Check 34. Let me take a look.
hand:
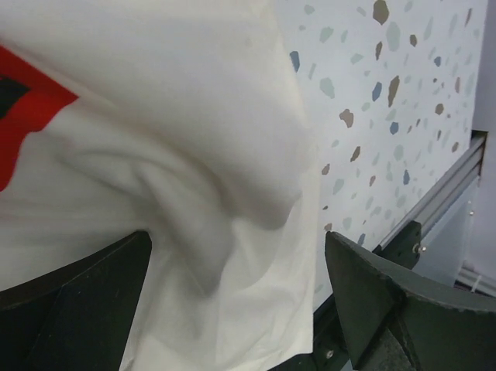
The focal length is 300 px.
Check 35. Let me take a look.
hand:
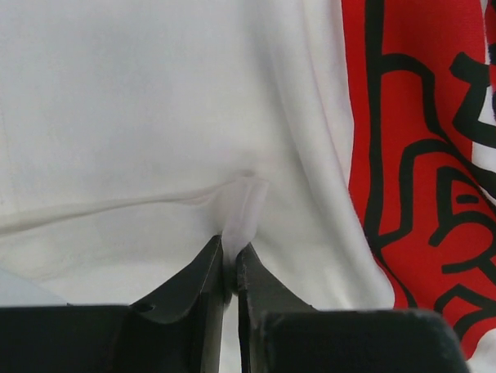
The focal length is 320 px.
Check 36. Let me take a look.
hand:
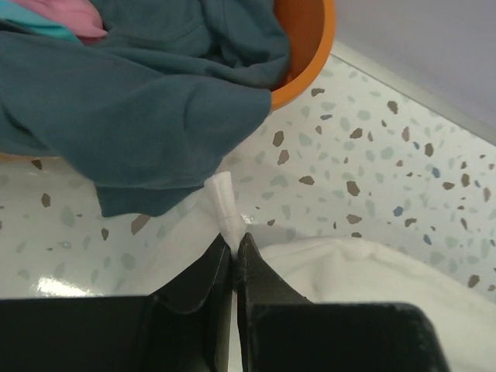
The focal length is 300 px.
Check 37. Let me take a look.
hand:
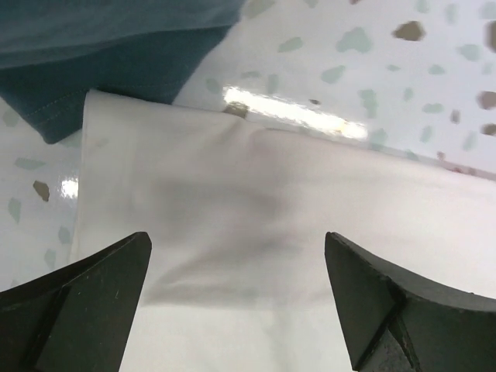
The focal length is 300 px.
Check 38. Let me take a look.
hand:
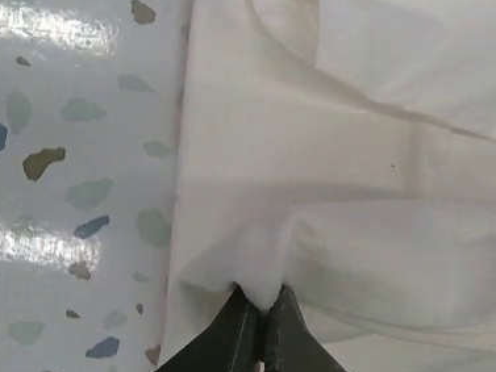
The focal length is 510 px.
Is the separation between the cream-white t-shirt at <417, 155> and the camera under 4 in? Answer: nope
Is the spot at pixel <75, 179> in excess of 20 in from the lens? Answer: nope
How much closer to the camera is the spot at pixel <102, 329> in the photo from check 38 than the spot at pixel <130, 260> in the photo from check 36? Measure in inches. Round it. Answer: 3
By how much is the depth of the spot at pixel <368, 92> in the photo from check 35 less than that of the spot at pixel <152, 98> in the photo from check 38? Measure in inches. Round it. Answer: 4
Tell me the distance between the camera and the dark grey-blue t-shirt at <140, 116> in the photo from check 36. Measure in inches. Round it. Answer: 6
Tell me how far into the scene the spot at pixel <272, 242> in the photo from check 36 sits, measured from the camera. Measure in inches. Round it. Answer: 14
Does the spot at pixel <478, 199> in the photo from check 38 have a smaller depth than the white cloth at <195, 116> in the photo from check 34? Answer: nope
